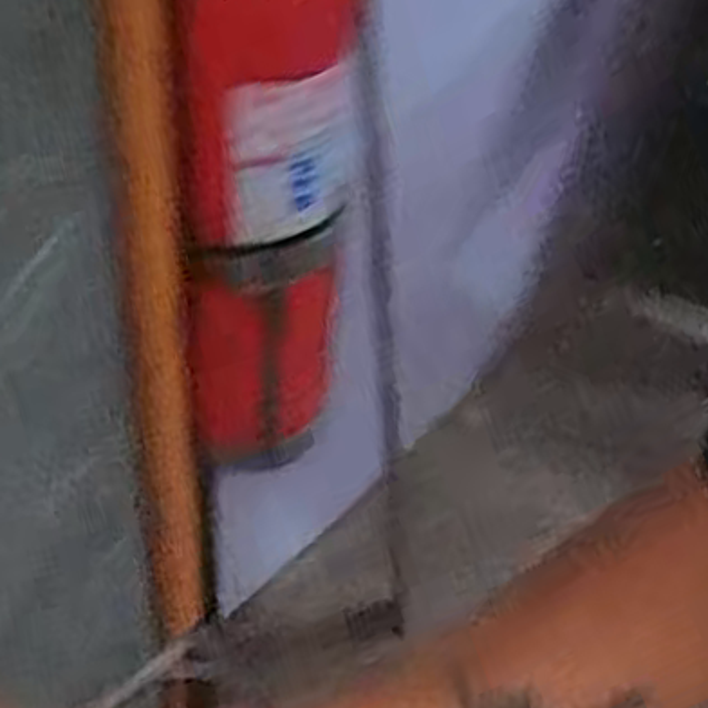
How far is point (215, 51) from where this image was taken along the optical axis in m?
0.847

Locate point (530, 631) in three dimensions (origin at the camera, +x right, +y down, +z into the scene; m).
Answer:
(0.064, 0.101, 0.406)

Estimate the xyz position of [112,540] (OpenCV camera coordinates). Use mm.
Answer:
(-204, 159, 943)

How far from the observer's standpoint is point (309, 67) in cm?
91.4

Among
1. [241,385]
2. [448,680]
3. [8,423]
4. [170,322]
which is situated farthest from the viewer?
[241,385]

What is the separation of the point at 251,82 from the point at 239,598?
0.983m

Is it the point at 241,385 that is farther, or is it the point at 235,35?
the point at 241,385

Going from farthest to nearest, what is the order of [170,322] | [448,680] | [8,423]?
1. [170,322]
2. [8,423]
3. [448,680]

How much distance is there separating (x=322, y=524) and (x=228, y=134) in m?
0.952

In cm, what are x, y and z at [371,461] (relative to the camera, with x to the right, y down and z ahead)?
(2.6, 16.6, 173.0)

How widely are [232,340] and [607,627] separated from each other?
0.677 metres

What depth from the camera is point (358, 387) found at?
1.586m

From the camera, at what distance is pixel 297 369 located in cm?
113.6

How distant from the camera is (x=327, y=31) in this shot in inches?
35.79

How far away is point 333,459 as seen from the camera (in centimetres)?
168.2

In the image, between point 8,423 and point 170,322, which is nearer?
point 8,423

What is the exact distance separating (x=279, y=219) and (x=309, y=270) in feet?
0.288

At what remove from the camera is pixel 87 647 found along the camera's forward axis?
977 millimetres

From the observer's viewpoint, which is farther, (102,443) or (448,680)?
(102,443)

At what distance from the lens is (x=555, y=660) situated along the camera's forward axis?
39.5 cm

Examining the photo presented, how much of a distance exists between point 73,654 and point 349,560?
3.004 feet

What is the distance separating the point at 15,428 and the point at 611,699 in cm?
51.3

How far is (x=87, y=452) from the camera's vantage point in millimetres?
861
